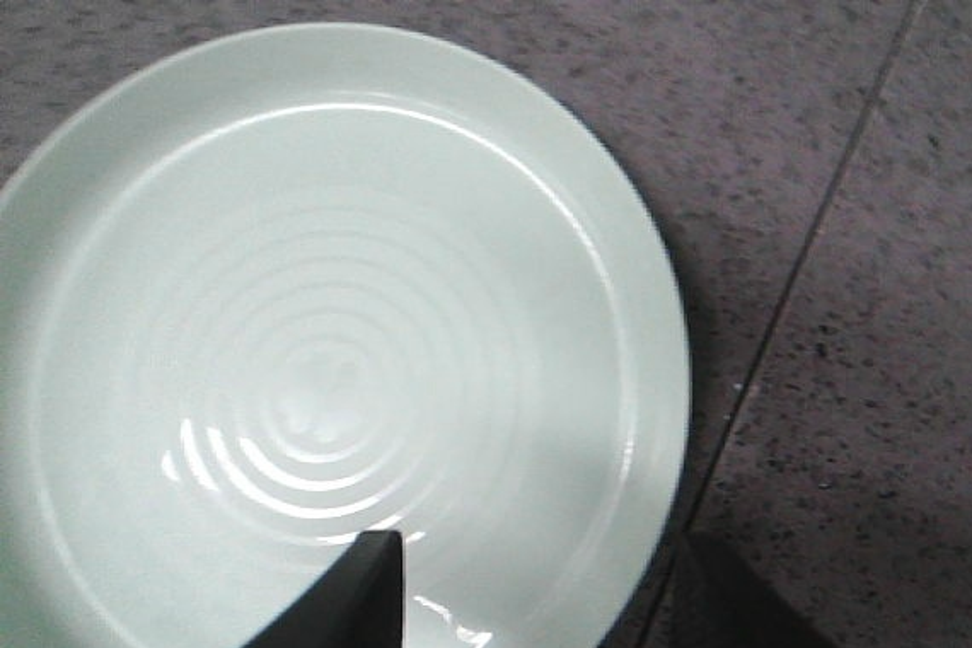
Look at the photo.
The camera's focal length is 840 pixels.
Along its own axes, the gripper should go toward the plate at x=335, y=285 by 5.3 centimetres to the left and 1.5 centimetres up.
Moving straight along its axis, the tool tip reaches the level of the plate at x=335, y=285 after 11.5 centimetres.
